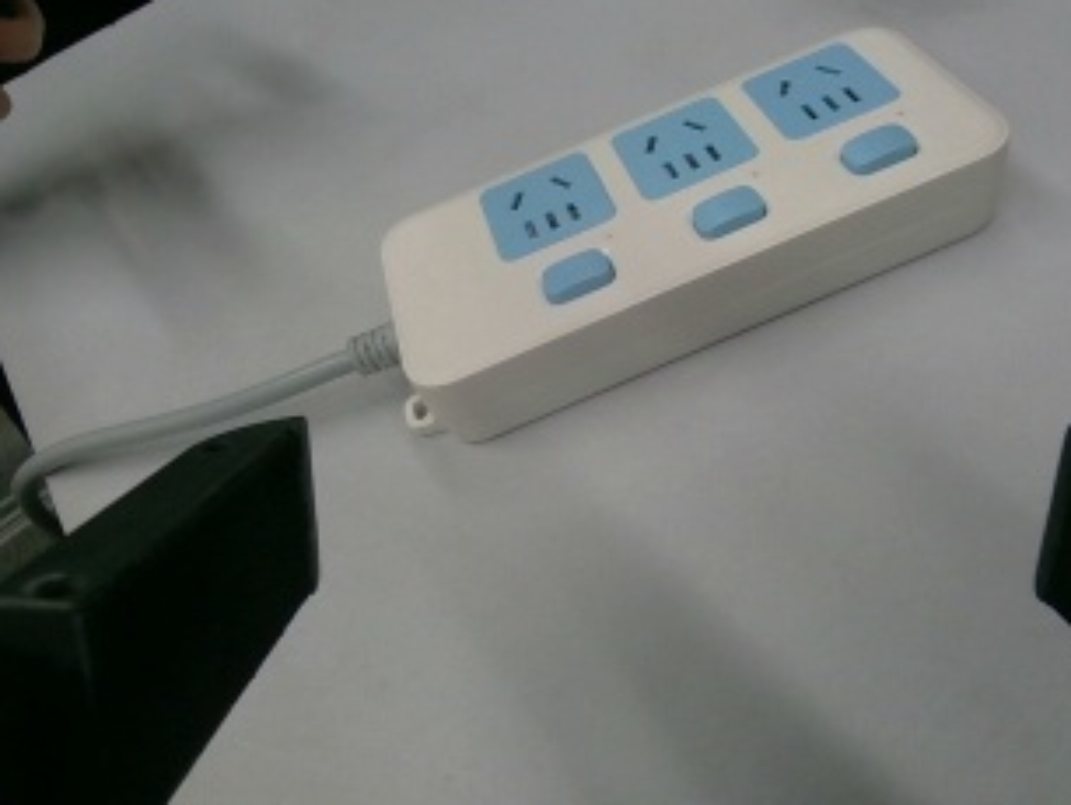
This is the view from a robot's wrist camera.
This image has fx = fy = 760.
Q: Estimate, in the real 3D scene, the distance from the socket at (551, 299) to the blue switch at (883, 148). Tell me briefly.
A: Approximately 3.6in.
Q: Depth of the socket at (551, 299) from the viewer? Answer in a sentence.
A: I'd estimate 7.6in.
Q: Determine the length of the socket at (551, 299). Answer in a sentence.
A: It's 6.5in long.
